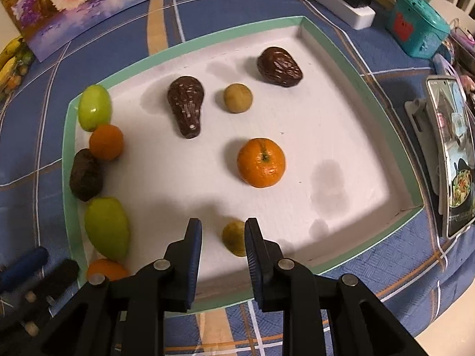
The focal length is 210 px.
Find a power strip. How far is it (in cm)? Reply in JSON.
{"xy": [362, 17], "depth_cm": 18.8}
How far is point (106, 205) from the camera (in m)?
0.147
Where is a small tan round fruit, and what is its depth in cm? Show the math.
Pixel: (238, 97)
Edges: (223, 98), (252, 98)
Size in the image = 252 - 223 = 29 px
True size ≈ 2.4 cm
Distance = focal length × true size / size in the image = 210 × 2.4 / 29 = 17.4 cm
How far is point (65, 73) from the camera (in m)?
0.257
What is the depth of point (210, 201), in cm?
16.6
